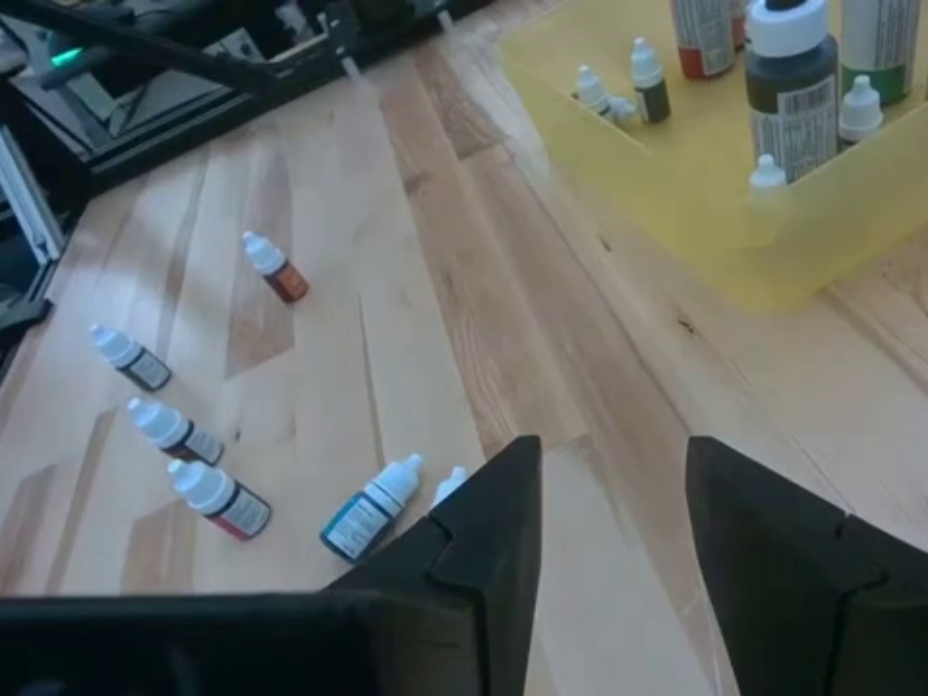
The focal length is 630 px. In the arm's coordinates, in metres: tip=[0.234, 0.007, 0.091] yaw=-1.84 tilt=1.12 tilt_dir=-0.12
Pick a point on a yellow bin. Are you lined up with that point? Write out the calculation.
Yellow bin: at (770, 248)
Going straight down, the gripper lands at: (697, 654)
Offset right in the image ≈ 0.050 m
Offset up in the image ≈ 0.124 m
Image right, in the arm's axes = (cos(yaw), sin(yaw)) = (cos(-1.84), sin(-1.84)) = (-0.266, -0.964)
Image up, in the arm's axes = (-sin(yaw), cos(yaw)) = (0.964, -0.266)
Move = offset right × image right + offset up × image up = 0.050 × (-0.266, -0.964) + 0.124 × (0.964, -0.266) = (0.106, -0.081) m
New position = tip + move = (0.234, 0.007) + (0.106, -0.081) = (0.340, -0.074) m
Distance to move = √(0.106² + (-0.081)²) = 0.133 m
Lined up (within 0.02 m)? 0.133 ≥ 0.02, so no
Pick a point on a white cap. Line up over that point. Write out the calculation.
White cap: at (787, 31)
Going straight down, the gripper lands at: (697, 654)
Offset right in the image ≈ 0.073 m
Offset up in the image ≈ 0.190 m
Image right, in the arm's axes = (cos(yaw), sin(yaw)) = (cos(-1.84), sin(-1.84)) = (-0.266, -0.964)
Image up, in the arm's axes = (-sin(yaw), cos(yaw)) = (0.964, -0.266)
Move = offset right × image right + offset up × image up = 0.073 × (-0.266, -0.964) + 0.190 × (0.964, -0.266) = (0.164, -0.121) m
New position = tip + move = (0.234, 0.007) + (0.164, -0.121) = (0.398, -0.114) m
Distance to move = √(0.164² + (-0.121)²) = 0.204 m
Lined up before moving (within 0.02 m)? 0.204 ≥ 0.02, so no
